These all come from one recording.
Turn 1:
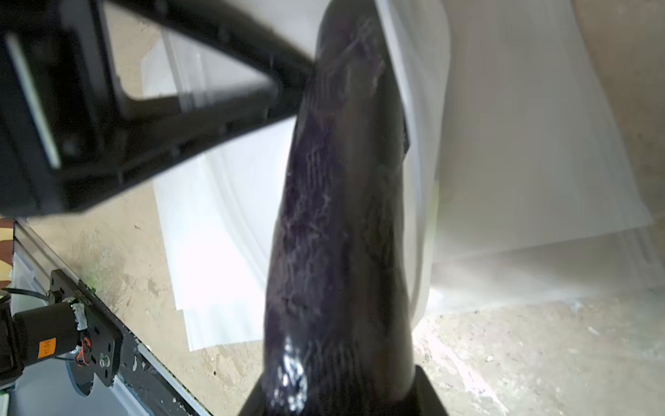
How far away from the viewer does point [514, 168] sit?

0.158 m or so.

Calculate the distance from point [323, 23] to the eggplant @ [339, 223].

It comes to 0.053 m.

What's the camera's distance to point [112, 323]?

The camera is 0.391 m from point [112, 323].

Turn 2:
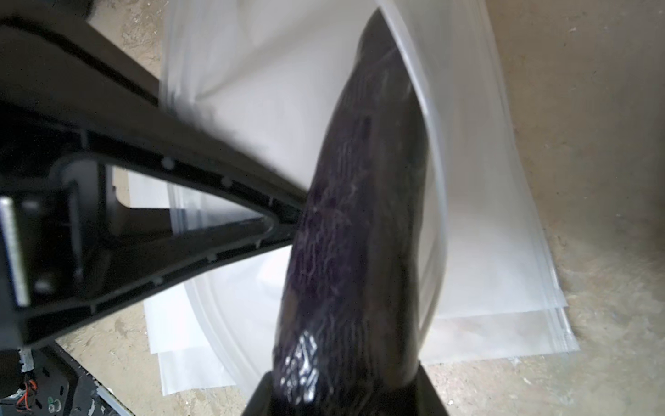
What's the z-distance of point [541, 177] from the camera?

0.190 m, roughly.

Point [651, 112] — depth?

Its depth is about 0.171 m.

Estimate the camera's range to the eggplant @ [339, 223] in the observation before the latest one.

Depth: 0.068 m.

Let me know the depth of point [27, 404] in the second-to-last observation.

Roughly 0.564 m from the viewpoint.

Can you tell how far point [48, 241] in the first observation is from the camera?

The camera is 0.494 m from point [48, 241] in the first observation.

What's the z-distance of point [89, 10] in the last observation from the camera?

It's 0.363 m away.

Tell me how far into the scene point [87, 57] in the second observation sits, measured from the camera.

The depth is 0.071 m.

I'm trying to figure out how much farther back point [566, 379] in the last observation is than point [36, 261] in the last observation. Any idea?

My estimate is 0.115 m.

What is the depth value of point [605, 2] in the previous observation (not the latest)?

Looks like 0.138 m.

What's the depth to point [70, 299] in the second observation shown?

0.076 m or so.

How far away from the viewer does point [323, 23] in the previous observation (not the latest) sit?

It's roughly 0.085 m from the lens.

